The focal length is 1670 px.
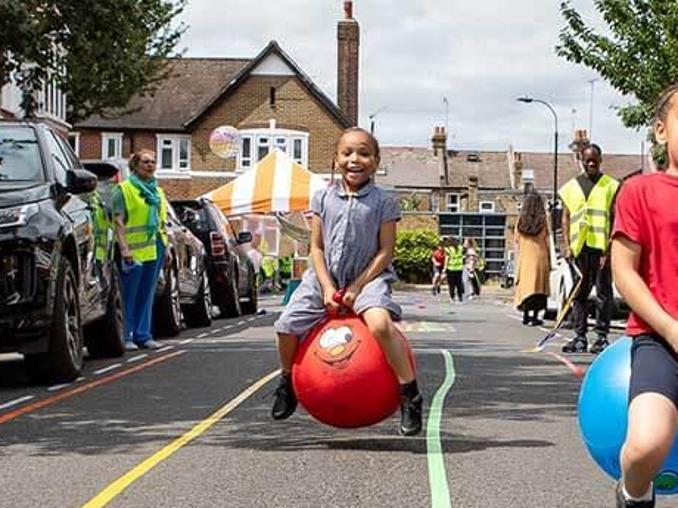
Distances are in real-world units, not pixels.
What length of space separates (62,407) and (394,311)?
3.07m

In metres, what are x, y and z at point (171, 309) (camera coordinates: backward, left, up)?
(-19.79, 1.98, -0.66)

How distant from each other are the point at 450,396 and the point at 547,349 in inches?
238

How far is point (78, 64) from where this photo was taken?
2990cm

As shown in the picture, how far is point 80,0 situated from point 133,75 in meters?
7.25

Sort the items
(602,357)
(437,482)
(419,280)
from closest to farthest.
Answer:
(602,357) → (437,482) → (419,280)

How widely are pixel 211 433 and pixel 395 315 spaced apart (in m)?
1.40

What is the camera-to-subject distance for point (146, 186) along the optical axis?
16358mm

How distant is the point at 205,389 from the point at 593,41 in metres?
22.5

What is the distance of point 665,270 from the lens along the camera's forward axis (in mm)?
5844

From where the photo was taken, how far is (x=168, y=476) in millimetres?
8049

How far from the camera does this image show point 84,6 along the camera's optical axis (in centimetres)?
2848

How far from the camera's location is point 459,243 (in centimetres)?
7779

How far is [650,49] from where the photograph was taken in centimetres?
3231

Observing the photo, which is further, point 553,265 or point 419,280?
point 419,280

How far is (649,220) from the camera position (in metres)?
5.89

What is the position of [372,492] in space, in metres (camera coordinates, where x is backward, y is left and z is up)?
(-7.61, -0.15, -1.08)

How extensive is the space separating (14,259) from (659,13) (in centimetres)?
2143

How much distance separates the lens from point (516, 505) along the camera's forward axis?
729cm

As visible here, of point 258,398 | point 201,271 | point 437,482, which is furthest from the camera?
point 201,271

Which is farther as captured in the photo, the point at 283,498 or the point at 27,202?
the point at 27,202

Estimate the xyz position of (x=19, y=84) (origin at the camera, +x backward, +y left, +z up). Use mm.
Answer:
(-31506, 6037, 3207)
